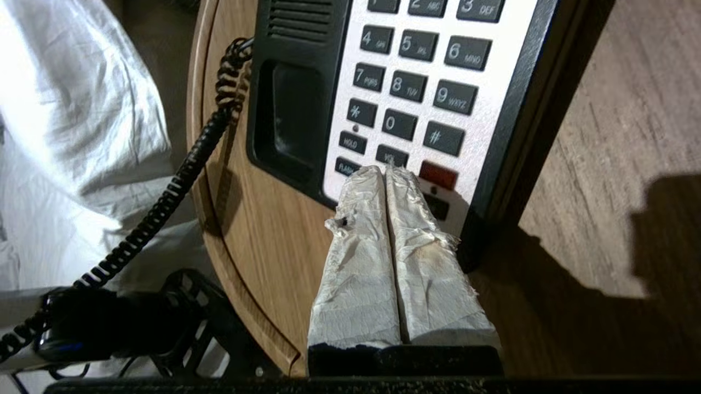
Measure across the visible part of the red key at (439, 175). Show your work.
Real span ≈ 1.4 cm
Endpoints: (421, 169), (456, 182)
Span in pixels = √((456 - 421)² + (182 - 169)²) = 37 px
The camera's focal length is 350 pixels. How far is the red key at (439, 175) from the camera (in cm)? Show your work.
Distance = focal length · real span / span in pixels = 350 · 1.4 / 37 = 13.2 cm
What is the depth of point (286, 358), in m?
0.233
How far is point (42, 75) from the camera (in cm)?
37.6
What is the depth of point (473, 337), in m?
0.069
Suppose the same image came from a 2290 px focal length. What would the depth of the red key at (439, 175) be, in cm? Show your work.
Distance = focal length · real span / span in pixels = 2290 · 1.4 / 37 = 86.6 cm
